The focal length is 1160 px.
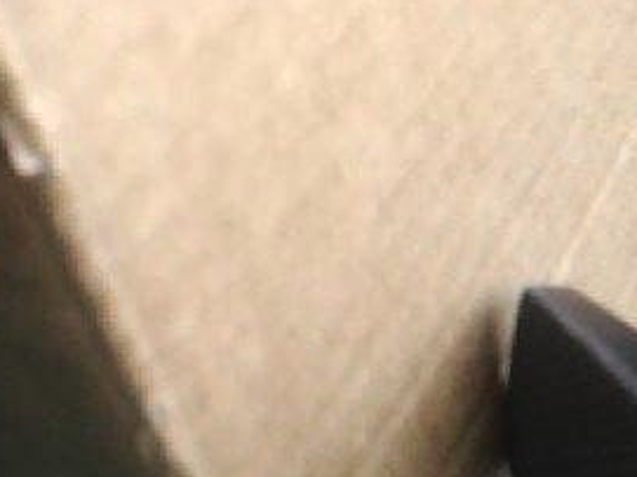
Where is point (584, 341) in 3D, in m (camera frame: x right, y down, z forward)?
(0.023, 0.009, 0.109)

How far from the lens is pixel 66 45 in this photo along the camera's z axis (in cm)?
7.3

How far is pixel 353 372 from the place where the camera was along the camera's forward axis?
0.352 feet

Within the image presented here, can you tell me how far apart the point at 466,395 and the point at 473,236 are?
1.6 centimetres

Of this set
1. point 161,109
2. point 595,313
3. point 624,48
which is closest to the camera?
point 161,109

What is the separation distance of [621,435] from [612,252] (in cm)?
6.9

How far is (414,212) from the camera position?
116 millimetres

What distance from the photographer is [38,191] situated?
0.241 feet

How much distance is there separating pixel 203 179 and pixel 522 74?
0.063 metres

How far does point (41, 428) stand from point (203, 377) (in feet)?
0.055

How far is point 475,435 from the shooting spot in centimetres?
13.1

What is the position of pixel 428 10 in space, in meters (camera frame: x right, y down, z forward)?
(0.011, -0.023, 0.117)

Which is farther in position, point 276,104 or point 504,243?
point 504,243

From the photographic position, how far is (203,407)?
0.289 ft

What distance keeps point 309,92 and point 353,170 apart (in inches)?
0.40

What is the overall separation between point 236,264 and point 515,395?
0.044m

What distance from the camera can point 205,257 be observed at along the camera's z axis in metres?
0.087

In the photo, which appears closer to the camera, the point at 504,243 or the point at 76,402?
the point at 76,402

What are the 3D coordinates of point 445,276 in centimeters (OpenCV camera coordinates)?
(1.3, 0.4, 12.2)

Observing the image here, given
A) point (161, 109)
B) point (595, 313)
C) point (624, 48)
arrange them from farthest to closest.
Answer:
point (624, 48)
point (595, 313)
point (161, 109)

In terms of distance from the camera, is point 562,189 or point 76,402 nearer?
point 76,402

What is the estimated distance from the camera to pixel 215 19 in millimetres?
87

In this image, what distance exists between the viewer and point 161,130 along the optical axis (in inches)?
3.22
